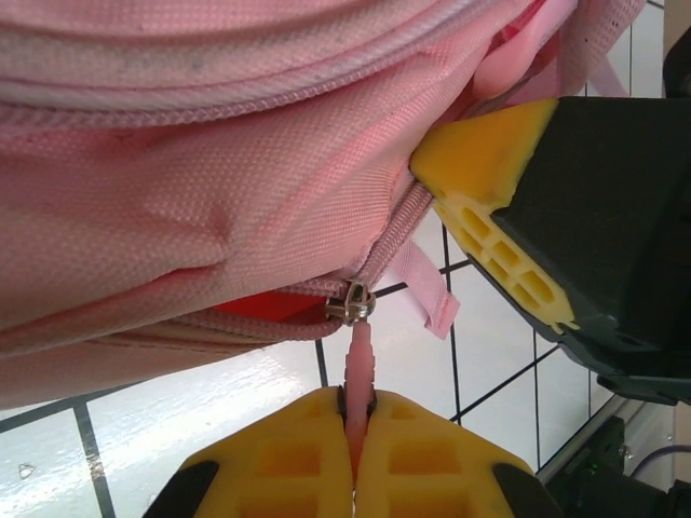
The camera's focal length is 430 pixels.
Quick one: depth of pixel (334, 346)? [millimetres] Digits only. 214
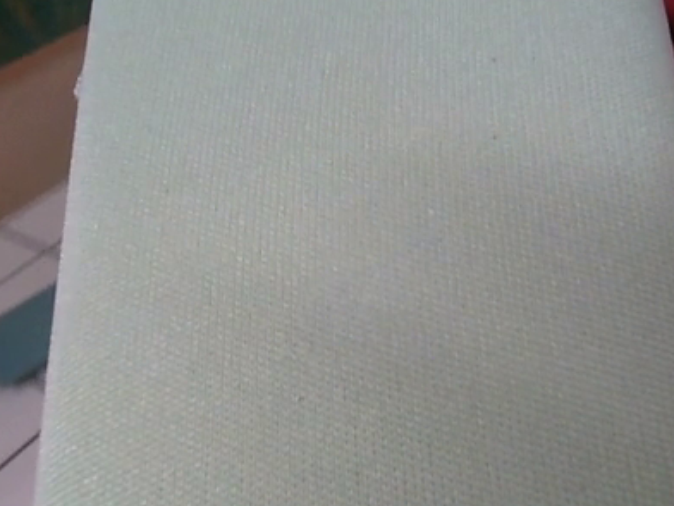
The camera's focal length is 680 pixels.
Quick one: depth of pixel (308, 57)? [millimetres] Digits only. 82
